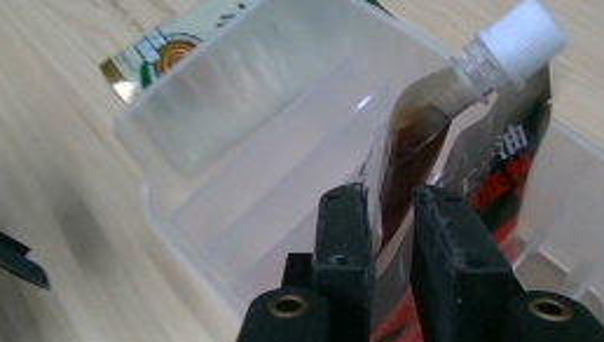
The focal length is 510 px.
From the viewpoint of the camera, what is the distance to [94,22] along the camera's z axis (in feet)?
1.34

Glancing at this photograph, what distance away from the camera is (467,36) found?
1.085 ft

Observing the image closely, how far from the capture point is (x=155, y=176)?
0.27 meters

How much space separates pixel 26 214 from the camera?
341mm

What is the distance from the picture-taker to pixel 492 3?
1.111 ft

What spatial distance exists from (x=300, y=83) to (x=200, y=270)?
0.411 ft

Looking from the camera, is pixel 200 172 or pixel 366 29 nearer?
pixel 366 29

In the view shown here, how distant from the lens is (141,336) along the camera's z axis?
28.7 centimetres

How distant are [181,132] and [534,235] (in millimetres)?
187

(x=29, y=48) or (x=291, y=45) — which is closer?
(x=291, y=45)

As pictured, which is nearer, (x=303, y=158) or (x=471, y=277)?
(x=471, y=277)

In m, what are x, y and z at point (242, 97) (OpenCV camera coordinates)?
(-0.032, -0.040, 0.282)

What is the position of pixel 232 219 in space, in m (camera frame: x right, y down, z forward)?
(-0.035, 0.025, 0.263)

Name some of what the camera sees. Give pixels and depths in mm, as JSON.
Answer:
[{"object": "box wall", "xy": [230, 57], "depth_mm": 262}]

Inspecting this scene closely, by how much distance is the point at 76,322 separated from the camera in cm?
29.9

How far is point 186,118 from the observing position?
10.41 inches

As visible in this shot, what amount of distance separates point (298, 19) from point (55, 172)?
199mm

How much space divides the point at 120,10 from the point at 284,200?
0.24 meters
